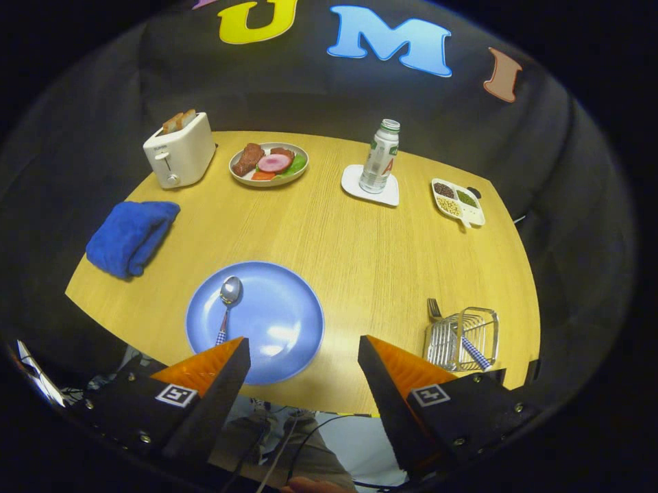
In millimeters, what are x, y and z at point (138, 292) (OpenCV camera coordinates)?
(-347, 92, 293)

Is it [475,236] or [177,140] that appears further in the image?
[475,236]

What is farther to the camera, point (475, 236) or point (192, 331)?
point (475, 236)

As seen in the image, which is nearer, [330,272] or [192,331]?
[192,331]

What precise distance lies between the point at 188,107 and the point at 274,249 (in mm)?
761

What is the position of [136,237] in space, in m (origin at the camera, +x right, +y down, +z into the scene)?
(-0.347, -0.023, 0.299)

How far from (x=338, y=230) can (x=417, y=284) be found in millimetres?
185

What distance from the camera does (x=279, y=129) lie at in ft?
2.138

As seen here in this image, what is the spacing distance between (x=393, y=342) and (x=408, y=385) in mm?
248

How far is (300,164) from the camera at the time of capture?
1.704 ft

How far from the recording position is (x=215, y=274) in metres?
0.305

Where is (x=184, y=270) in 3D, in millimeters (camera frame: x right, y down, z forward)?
(-253, 47, 335)

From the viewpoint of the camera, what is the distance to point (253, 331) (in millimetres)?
284

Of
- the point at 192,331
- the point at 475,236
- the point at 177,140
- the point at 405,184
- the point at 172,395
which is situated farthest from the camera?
the point at 405,184

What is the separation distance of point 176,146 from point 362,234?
1.484ft

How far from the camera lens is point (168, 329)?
0.874ft

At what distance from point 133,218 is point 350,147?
627 mm

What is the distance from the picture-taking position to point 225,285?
31.0cm

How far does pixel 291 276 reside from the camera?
1.104 ft

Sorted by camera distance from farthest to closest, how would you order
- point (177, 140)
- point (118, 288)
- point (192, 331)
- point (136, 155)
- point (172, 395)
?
point (136, 155) → point (177, 140) → point (118, 288) → point (192, 331) → point (172, 395)

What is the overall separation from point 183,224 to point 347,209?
1.149ft

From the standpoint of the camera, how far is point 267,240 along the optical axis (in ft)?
1.295

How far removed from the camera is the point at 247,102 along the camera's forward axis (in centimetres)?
55.5
